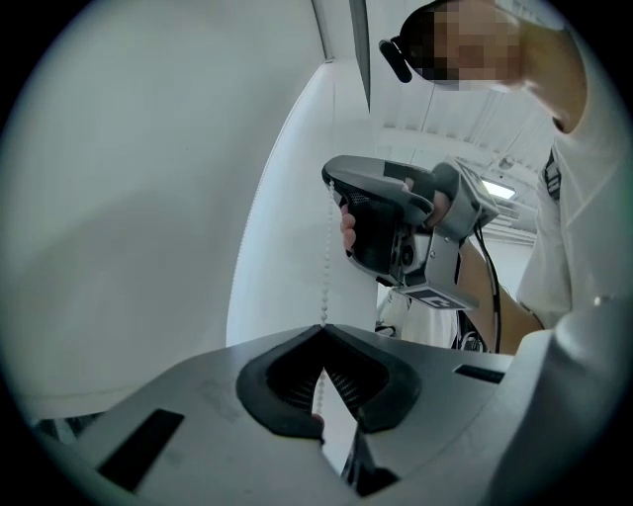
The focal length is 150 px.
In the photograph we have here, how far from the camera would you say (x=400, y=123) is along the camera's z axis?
108.2 centimetres

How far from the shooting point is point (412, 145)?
1.16 meters

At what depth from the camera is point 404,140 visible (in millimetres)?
1156

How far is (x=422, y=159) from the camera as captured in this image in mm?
1405

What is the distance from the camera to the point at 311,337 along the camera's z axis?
8.3 centimetres

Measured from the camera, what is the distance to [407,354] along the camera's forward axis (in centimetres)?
5.7

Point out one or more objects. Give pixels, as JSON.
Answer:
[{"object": "bead chain", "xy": [325, 258]}]

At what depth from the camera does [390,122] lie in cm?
110.1
